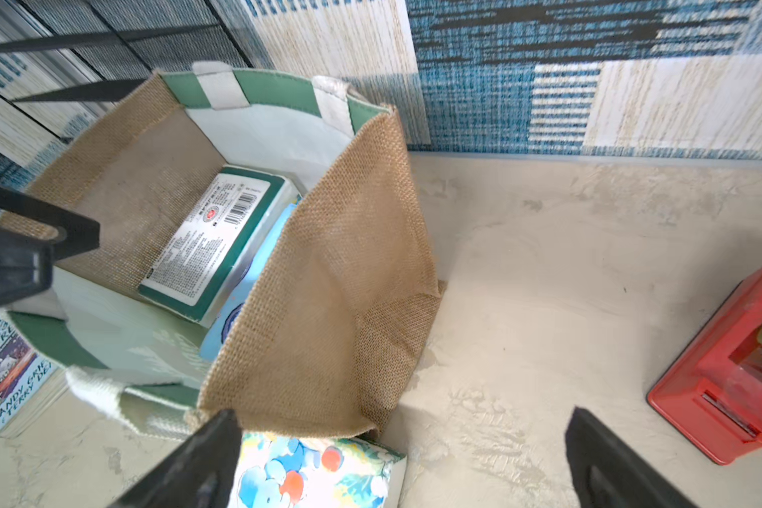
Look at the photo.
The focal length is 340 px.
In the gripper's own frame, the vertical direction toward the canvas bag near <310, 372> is down.
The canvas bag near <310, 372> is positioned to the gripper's left.
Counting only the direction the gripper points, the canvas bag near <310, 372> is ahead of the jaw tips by 100 mm.
